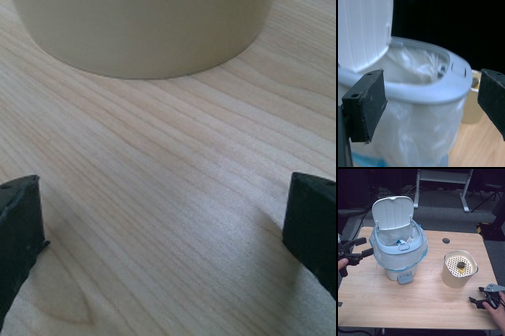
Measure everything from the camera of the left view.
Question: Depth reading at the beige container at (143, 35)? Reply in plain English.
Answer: Along the camera's viewing axis, the beige container at (143, 35) is 116 millimeters out.

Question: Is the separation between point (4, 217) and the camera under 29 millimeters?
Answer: no

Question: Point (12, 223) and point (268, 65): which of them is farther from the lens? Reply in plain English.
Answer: Of point (12, 223) and point (268, 65), the more distant from the viewpoint is point (268, 65).

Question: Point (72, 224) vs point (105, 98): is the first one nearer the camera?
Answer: yes

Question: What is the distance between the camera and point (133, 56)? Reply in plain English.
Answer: Looking through the camera, point (133, 56) is about 124 millimeters away.

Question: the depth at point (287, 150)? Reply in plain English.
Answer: Relative to the camera, point (287, 150) sits at a depth of 124 millimeters.

